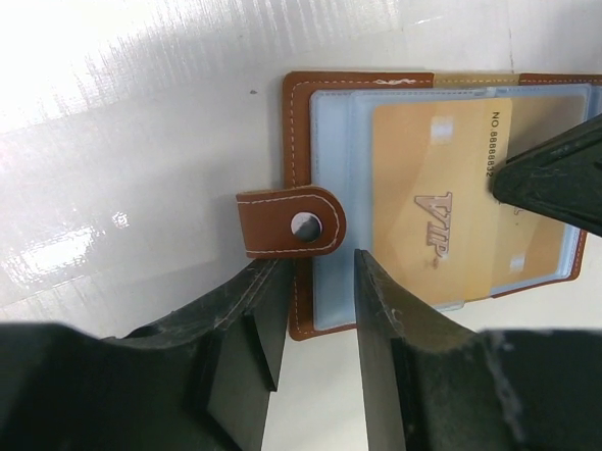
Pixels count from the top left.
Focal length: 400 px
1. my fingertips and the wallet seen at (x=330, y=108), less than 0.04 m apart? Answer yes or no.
No
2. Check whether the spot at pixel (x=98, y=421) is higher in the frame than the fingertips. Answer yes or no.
No.
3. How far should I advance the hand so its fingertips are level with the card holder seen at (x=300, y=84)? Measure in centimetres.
Estimated 3.4 cm.
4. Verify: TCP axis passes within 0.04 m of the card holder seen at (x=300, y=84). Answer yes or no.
No
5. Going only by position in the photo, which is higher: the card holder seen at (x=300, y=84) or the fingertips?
The card holder seen at (x=300, y=84) is higher in the photo.
